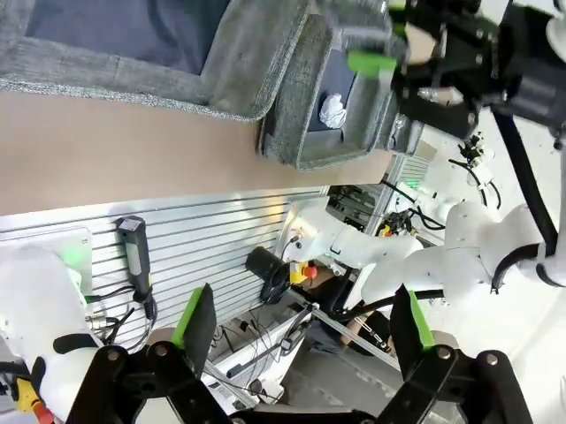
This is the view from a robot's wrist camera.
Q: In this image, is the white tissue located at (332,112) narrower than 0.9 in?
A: No
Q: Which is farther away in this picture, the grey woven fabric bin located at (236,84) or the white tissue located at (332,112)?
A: The white tissue
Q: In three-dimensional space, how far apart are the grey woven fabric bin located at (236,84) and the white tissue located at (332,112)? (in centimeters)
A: About 24.4 cm
